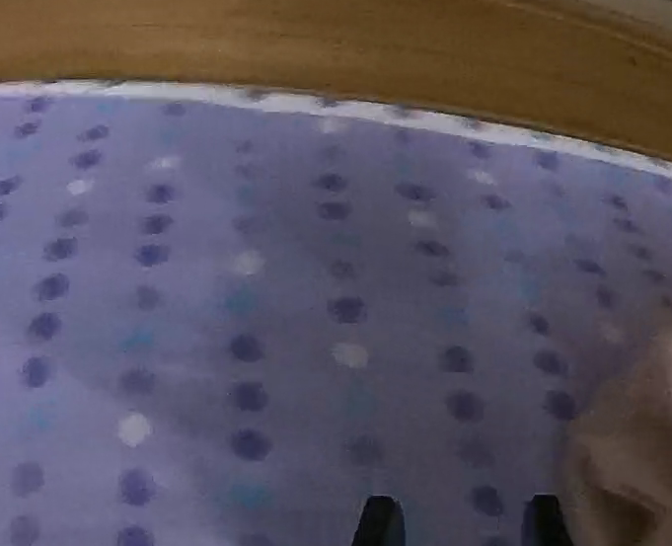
Check the photo: how much farther is the spot at (x=77, y=194) than the spot at (x=601, y=502)?
[A] 13.5 cm
[B] 8.8 cm
B

Compute the depth of the spot at (x=433, y=187) in camera coordinates.
[A] 45.5 cm
[B] 30.2 cm
[C] 68.3 cm
B

Which is more close to camera, the spot at (x=600, y=275) or the spot at (x=42, y=404)?
[A] the spot at (x=600, y=275)
[B] the spot at (x=42, y=404)
B

Which object lies further away from the lens, the spot at (x=410, y=126) or the spot at (x=293, y=429)?
[A] the spot at (x=410, y=126)
[B] the spot at (x=293, y=429)
A

Find the real distance, not the image one, between the spot at (x=600, y=275) and the spot at (x=77, y=194).
[A] 12.8 cm
[B] 25.7 cm
B

